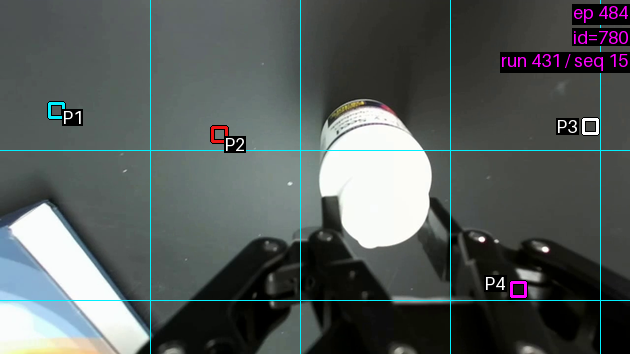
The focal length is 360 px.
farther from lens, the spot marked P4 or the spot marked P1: the spot marked P1
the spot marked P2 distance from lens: 25.2 centimetres
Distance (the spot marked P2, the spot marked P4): 20.8 centimetres
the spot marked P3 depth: 24.7 centimetres
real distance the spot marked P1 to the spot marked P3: 36.5 centimetres
